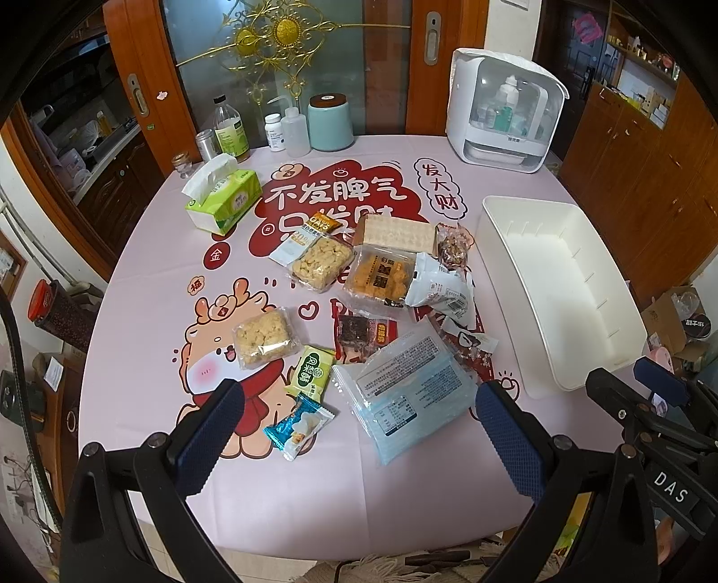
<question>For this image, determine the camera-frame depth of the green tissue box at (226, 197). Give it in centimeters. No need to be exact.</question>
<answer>44</answer>
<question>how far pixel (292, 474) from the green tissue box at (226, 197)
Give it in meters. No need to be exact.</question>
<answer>0.46</answer>
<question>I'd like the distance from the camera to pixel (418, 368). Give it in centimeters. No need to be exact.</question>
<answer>32</answer>
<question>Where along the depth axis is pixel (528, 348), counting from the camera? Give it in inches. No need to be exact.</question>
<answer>12</answer>
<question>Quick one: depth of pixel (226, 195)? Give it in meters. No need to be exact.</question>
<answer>0.44</answer>
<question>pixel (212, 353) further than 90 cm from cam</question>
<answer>no</answer>
